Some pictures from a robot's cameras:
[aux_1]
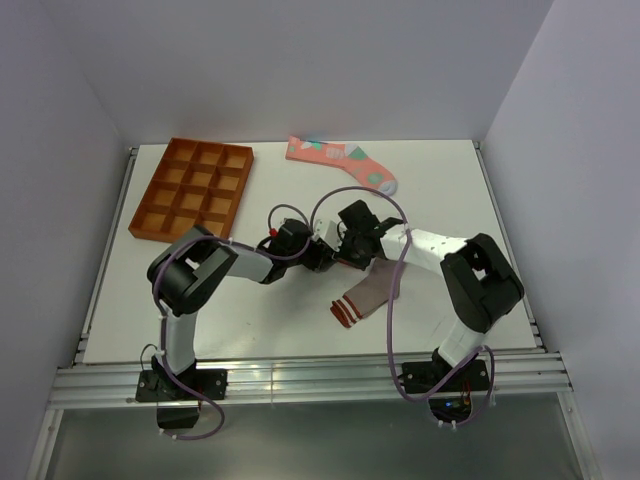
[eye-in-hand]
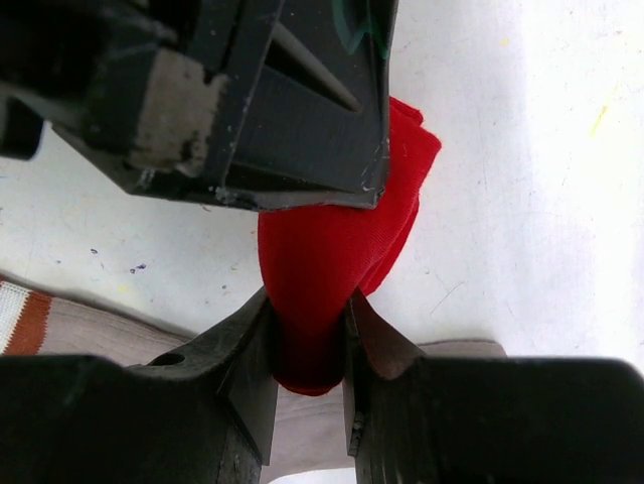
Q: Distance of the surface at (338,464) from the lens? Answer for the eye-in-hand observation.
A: 21.5 centimeters
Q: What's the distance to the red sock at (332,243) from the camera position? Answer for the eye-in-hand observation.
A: 11.1 centimeters
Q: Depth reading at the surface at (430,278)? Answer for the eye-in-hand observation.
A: 17.8 centimeters
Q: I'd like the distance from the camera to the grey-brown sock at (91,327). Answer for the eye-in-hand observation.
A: 14.9 centimeters
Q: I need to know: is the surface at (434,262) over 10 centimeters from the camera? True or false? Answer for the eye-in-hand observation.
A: True
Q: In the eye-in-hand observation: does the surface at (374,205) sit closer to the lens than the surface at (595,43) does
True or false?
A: True
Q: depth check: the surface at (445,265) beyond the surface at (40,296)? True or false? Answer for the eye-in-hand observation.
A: True
